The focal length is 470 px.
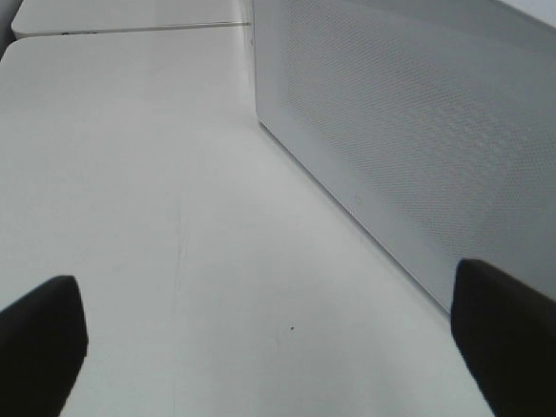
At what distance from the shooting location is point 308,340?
0.38 meters

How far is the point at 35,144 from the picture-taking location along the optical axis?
1.714ft

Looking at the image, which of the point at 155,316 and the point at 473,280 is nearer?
the point at 473,280

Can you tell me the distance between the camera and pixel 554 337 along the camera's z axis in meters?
0.09

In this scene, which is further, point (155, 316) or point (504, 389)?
point (155, 316)

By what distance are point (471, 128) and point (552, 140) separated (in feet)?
0.16

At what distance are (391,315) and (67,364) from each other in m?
0.32

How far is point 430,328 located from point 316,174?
0.18 m

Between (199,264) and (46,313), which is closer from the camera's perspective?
(46,313)

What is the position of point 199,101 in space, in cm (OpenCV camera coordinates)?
(-9.6, -13.1, 56.9)

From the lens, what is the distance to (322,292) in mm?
406

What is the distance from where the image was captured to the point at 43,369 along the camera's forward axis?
0.335 ft

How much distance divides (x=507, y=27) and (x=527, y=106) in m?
0.04

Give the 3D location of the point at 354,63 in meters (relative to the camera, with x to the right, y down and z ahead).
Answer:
(0.056, -0.106, 0.341)

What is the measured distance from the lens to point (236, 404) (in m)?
0.35

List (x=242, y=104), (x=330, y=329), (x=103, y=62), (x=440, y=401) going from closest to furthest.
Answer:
1. (x=440, y=401)
2. (x=330, y=329)
3. (x=242, y=104)
4. (x=103, y=62)

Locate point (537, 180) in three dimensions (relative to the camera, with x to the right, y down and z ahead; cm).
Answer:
(13.9, -1.5, 25.6)

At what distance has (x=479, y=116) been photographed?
10.59 inches

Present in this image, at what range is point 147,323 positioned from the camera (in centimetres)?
38.9

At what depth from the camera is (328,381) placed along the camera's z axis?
0.36 m

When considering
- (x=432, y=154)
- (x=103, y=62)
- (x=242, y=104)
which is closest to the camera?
(x=432, y=154)

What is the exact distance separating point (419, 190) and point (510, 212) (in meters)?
0.07

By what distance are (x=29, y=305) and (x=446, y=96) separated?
253mm
